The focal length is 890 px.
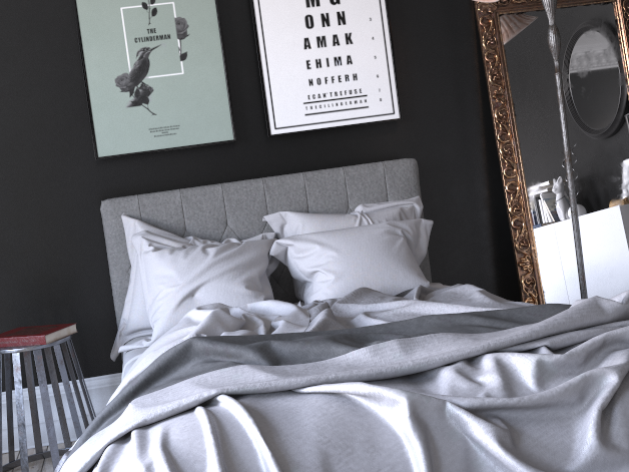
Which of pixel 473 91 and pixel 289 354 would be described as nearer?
pixel 289 354

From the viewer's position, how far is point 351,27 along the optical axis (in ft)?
16.6

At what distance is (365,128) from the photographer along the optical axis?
203 inches

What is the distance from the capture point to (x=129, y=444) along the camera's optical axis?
2.57 meters

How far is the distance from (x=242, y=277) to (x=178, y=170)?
93 centimetres

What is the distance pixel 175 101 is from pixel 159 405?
2562mm

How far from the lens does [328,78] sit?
16.5 ft

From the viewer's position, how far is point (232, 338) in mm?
3010

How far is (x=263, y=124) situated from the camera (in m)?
5.02

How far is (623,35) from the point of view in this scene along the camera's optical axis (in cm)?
540

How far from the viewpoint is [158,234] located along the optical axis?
4604mm

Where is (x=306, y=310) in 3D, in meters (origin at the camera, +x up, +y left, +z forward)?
(-0.32, 0.03, 3.80)

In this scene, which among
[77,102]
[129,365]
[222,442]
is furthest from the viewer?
[77,102]

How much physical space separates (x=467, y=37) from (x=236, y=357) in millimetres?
3044

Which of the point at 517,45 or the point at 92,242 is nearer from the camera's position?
the point at 92,242

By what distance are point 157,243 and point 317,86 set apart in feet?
4.28

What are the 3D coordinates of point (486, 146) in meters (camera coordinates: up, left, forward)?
(0.53, -1.01, 5.32)

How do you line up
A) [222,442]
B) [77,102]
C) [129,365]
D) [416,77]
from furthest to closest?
[416,77]
[77,102]
[129,365]
[222,442]

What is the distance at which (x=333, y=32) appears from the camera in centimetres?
503

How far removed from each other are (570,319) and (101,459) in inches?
59.7

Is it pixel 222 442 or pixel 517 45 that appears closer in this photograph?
pixel 222 442

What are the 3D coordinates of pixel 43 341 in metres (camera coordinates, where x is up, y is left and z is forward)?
(-0.49, 1.26, 4.07)

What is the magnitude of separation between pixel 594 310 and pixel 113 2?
308cm
